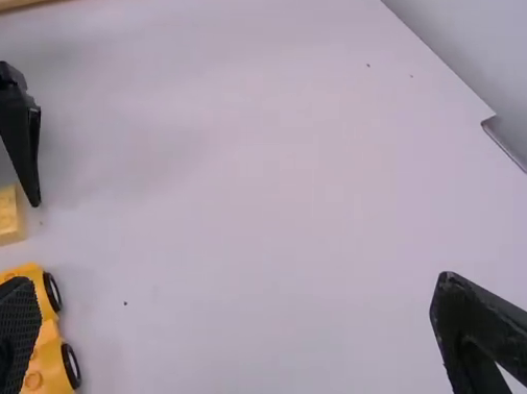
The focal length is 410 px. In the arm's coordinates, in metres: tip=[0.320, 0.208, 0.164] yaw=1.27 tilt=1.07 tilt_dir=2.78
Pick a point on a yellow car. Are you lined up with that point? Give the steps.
Yellow car: pixel (54, 372)
Going straight down, the gripper lands at: (199, 386)
Error right in the image ~ -0.084 m
Error up in the image ~ 0.003 m
Image right, in the arm's axes = (cos(yaw), sin(yaw)) = (cos(1.27), sin(1.27)) = (0.296, 0.955)
Image up, in the arm's axes = (-sin(yaw), cos(yaw)) = (-0.955, 0.296)
Move = error right * image right + error up * image up = -0.084 * (0.296, 0.955) + 0.003 * (-0.955, 0.296) = (-0.028, -0.079) m
New position = tip + move = (0.320, 0.208) + (-0.028, -0.079) = (0.292, 0.129) m
Distance to move = sqrt((-0.028)**2 + (-0.079)**2) = 0.084 m
Lined up (within 0.02 m)? 0.084 >= 0.02, so no
